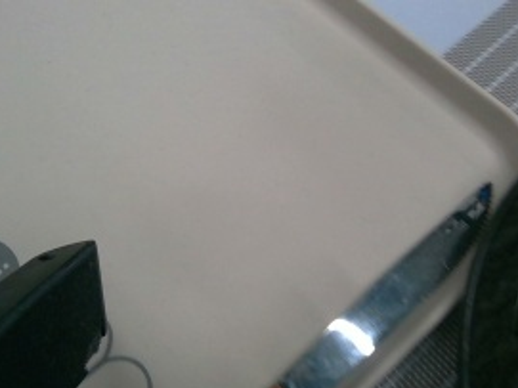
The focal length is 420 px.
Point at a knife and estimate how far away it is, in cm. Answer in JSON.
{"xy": [358, 329], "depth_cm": 14.2}
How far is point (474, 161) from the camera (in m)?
0.16
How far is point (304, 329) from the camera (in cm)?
14.3
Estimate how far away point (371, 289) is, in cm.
14.7
